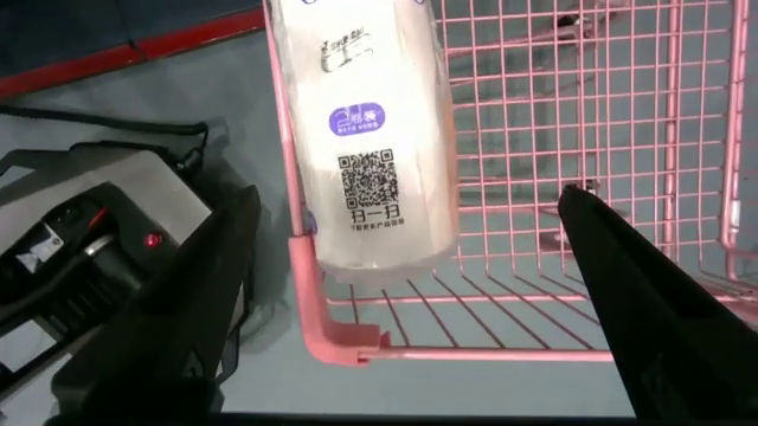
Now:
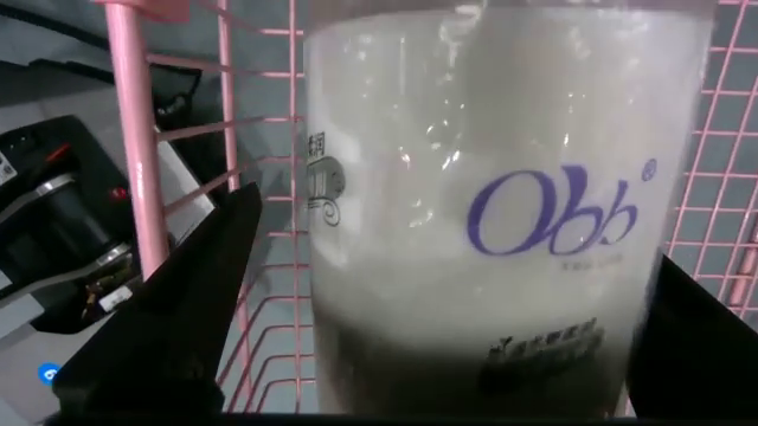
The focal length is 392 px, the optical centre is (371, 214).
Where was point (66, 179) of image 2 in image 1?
[106, 239]
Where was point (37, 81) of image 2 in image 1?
[78, 159]
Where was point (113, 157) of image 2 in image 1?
[144, 210]
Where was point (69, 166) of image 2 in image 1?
[106, 229]
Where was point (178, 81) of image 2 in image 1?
[188, 141]
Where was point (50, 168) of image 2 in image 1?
[90, 234]
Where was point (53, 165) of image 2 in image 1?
[94, 229]
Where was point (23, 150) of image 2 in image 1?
[68, 222]
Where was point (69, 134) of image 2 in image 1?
[108, 198]
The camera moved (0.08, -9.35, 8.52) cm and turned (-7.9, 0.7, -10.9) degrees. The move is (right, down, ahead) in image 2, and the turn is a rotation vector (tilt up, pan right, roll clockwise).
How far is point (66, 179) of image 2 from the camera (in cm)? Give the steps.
Same point in image 1: (106, 239)
Lens distortion: small
Corrected for the turn = (106, 239) rotated by (7.9, -0.7, 10.9) degrees = (102, 133)
Parallax in y = 133 - 179 = -46 px
Pixels from centre = 133 - 214 = -81 px
Depth = (focal length × move down - pixels from centre × move ahead) / parallax = (392 × (-9.35) - (-81) × 8.52) / (-46) = (-3665.2 - (-690.12)) / (-46) = -2975.08 / (-46) = 64.7 cm
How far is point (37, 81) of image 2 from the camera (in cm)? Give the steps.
Same point in image 1: (78, 159)
Lens distortion: small
Corrected for the turn = (78, 159) rotated by (7.9, -0.7, 10.9) degrees = (80, 43)
Parallax in x = 80 - 37 = 43 px
Pixels from centre = 80 - 371 = -291 px
Depth = (focal length × move right - pixels from centre × move ahead) / parallax = (392 × 0.08 - (-291) × 8.52) / 43 = (31.36 - (-2479.32)) / 43 = 2510.68 / 43 = 58.4 cm
